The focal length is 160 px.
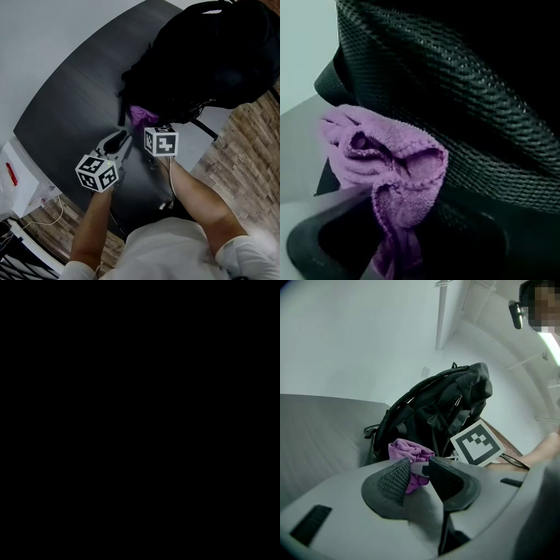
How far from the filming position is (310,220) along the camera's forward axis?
59 mm

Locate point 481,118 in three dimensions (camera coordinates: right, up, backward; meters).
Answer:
(0.025, 0.008, -0.065)

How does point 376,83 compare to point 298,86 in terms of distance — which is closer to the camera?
point 376,83

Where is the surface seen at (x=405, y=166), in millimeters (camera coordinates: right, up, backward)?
(-8, -15, -93)

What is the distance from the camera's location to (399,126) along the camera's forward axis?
9.7 centimetres

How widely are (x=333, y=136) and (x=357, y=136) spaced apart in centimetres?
2.1

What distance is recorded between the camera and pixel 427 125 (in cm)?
9.8

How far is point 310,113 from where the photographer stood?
0.374m

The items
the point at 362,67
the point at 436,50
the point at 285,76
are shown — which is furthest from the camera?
the point at 285,76

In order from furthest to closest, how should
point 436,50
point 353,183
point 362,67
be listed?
1. point 353,183
2. point 362,67
3. point 436,50

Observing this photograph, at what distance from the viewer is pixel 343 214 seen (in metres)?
0.069

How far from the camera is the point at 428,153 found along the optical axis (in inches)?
3.51

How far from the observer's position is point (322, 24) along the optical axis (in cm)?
36.9

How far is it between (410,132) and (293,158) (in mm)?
284

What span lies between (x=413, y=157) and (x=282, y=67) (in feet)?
1.786

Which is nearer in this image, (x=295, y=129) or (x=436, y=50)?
(x=436, y=50)

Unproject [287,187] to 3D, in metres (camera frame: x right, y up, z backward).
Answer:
(-0.198, -0.083, -0.208)

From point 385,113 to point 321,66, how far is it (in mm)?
498

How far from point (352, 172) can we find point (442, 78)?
0.081 metres

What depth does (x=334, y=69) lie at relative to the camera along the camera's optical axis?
103 millimetres

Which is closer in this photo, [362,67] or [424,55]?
[424,55]

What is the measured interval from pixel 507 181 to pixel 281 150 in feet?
1.289

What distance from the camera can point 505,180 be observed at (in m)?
0.077
